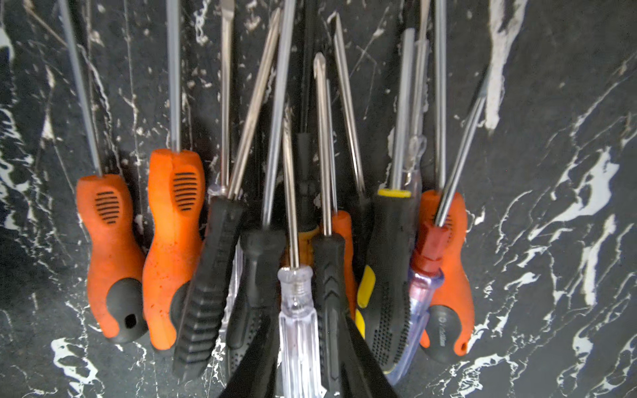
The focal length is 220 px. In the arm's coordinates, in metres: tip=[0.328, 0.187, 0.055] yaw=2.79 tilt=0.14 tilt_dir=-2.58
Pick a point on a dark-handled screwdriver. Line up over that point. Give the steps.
Dark-handled screwdriver: pixel (204, 303)
Where the gripper would land: (310, 318)
Offset right in the image ≈ -0.043 m
Offset up in the image ≈ 0.014 m
Image right, in the arm's axes = (cos(yaw), sin(yaw)) = (cos(2.79), sin(2.79)) = (-0.939, 0.344)
Image up, in the arm's axes = (-sin(yaw), cos(yaw)) = (-0.344, -0.939)
Move = offset right × image right + offset up × image up = -0.043 × (-0.939, 0.344) + 0.014 × (-0.344, -0.939) = (0.036, -0.028) m
Goal = tip + move = (0.328, 0.187) + (0.036, -0.028) = (0.364, 0.159) m
Distance to move = √(0.036² + (-0.028)²) = 0.046 m
Lined up before the move (within 0.02 m)? 0.046 ≥ 0.02, so no
